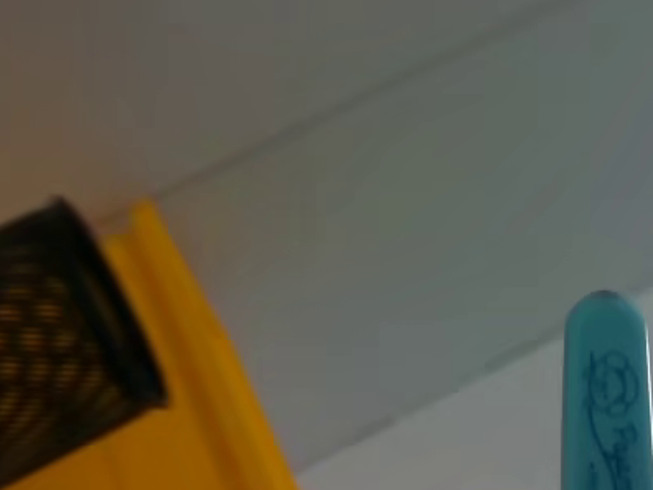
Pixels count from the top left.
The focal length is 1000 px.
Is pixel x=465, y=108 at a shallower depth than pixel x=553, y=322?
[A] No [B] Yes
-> B
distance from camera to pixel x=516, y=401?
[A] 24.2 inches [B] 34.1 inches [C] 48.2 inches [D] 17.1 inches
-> B
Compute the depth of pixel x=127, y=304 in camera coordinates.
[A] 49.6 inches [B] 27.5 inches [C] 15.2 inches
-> C
